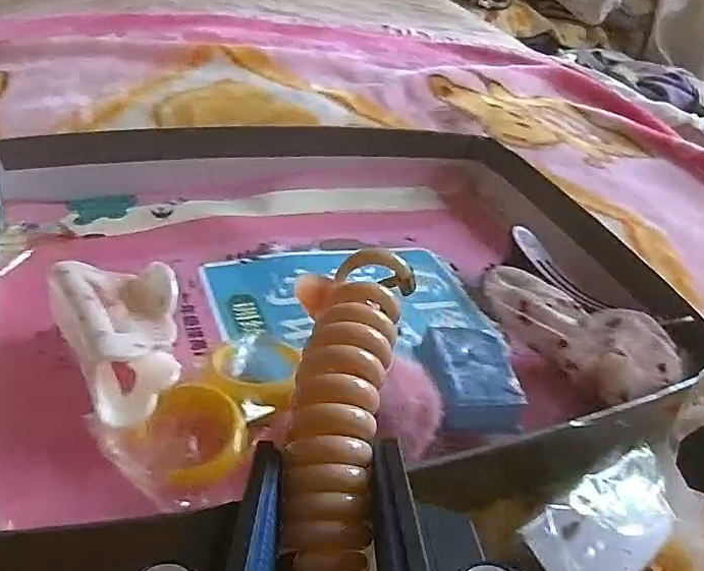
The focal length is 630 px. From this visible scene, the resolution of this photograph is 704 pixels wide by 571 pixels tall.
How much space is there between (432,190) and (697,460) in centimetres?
27.3

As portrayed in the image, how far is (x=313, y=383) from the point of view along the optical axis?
0.121 m

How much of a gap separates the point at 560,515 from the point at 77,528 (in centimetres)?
14.2

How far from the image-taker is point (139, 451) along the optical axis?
0.593ft

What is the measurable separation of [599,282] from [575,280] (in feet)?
0.055

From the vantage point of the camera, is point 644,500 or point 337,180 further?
point 337,180

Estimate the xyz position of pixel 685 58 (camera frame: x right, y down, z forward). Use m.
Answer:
(1.020, -0.698, 1.633)

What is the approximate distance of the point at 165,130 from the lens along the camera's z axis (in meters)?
0.314

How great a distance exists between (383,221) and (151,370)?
18.8 centimetres

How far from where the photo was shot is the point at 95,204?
30.7 cm

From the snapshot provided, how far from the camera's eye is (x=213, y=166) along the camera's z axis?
13.11 inches

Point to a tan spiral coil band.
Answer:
(337, 397)

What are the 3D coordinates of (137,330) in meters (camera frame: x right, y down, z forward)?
(-0.068, 0.014, 0.191)

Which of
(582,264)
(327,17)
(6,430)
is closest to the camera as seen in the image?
(6,430)

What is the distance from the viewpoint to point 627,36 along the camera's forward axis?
5.472 ft

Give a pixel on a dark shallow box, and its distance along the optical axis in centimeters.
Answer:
[223,139], 33.1 centimeters

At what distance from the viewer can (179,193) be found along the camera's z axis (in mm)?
328

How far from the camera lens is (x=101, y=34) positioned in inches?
21.54

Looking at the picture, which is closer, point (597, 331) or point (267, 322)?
point (597, 331)
